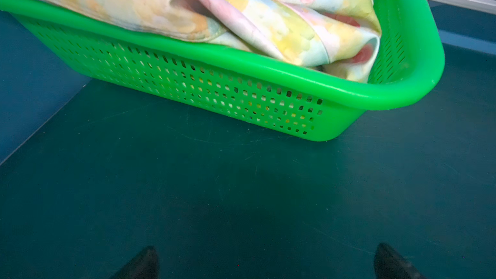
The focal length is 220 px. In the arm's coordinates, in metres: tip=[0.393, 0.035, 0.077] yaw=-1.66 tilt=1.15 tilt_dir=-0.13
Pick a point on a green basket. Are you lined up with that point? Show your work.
Green basket: pixel (195, 83)
Where the gripper would land if lowered straight down: (258, 261)
Error right in the picture ≈ -0.056 m
Error up in the picture ≈ 0.107 m
Picture right, in the arm's axes = (cos(yaw), sin(yaw)) = (cos(-1.66), sin(-1.66)) = (-0.089, -0.996)
Picture up, in the arm's axes = (-sin(yaw), cos(yaw)) = (0.996, -0.089)
Move = error right × picture right + error up × picture up = -0.056 × (-0.089, -0.996) + 0.107 × (0.996, -0.089) = (0.112, 0.046) m
Goal = tip + move = (0.393, 0.035) + (0.112, 0.046) = (0.505, 0.081) m
Distance to move = √(0.112² + 0.046²) = 0.121 m
Lined up (within 0.02 m)? 0.121 ≥ 0.02, so no
